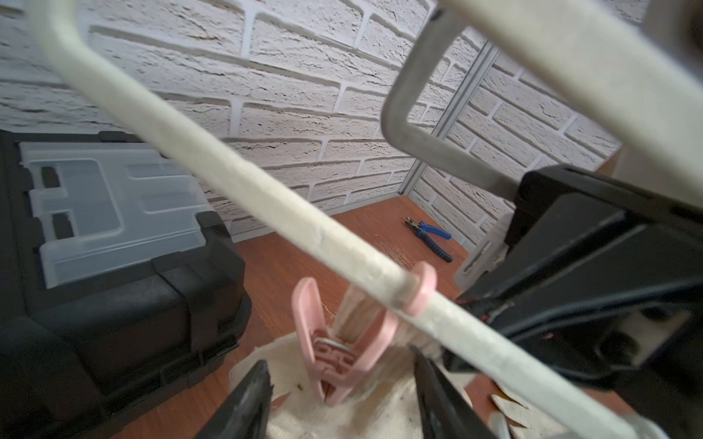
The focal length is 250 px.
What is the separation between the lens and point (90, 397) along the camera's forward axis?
14.8 cm

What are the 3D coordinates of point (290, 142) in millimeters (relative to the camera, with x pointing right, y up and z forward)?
(-92, 130, 407)

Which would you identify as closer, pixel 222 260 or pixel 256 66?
pixel 222 260

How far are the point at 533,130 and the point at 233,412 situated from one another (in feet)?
2.594

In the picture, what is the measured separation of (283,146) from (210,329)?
28.9 centimetres

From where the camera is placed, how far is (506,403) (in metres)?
0.397

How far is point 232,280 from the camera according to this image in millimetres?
187

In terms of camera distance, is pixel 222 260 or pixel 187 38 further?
pixel 187 38

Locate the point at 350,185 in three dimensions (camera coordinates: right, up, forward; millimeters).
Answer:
(10, 96, 613)

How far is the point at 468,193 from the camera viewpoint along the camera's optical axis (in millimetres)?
718

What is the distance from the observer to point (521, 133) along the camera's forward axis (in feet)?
2.073

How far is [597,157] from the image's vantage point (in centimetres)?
54.4

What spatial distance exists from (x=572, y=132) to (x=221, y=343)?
0.782 metres

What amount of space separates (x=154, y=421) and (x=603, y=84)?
365 mm

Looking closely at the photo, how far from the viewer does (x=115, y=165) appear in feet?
0.657

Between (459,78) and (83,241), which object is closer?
(83,241)

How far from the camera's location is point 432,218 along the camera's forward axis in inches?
31.71

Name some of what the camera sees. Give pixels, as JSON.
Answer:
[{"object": "pink clip", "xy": [335, 360]}, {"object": "hanging glove", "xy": [361, 414]}, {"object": "white hanger", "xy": [266, 201]}]
